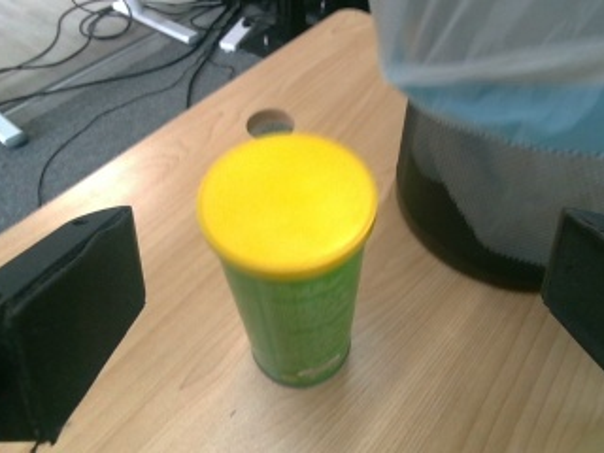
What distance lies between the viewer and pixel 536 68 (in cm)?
14.9

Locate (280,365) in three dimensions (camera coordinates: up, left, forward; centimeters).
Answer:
(-7.9, 1.2, 23.3)

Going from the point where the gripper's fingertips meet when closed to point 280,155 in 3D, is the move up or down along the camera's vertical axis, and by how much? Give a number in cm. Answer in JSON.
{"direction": "up", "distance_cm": 3.2}

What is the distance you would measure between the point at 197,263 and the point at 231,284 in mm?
157

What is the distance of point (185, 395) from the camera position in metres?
0.265

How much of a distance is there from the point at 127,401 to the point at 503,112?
0.886 ft

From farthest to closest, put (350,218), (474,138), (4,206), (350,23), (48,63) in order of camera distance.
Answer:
(48,63)
(4,206)
(350,23)
(474,138)
(350,218)

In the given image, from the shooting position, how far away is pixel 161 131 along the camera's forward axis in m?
0.419

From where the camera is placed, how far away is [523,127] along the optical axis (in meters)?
0.165

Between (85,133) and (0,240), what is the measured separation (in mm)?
1189

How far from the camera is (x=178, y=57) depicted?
64.46 inches

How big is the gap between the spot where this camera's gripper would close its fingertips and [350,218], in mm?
42

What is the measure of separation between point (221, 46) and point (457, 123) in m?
1.666

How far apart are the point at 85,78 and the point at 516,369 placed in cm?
175.8

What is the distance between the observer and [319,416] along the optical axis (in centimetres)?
25.3

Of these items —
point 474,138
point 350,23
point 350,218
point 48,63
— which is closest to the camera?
point 350,218

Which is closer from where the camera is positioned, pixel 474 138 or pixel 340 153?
pixel 340 153

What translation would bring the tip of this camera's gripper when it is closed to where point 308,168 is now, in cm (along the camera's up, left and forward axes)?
(2.6, 1.1, 5.7)

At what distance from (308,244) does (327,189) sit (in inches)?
1.04

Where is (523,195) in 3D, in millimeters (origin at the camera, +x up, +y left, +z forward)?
(18, -130, 235)

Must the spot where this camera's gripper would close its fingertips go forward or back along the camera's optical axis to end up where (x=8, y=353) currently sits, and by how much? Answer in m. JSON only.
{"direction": "back", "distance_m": 0.051}

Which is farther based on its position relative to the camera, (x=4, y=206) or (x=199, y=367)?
(x=4, y=206)

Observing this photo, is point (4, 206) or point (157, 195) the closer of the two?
point (157, 195)

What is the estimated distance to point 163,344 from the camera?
11.23 inches

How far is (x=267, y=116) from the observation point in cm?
43.0

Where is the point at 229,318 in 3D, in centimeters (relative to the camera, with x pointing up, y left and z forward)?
(-6.5, 5.2, 29.5)

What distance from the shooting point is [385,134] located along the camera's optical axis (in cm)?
40.3
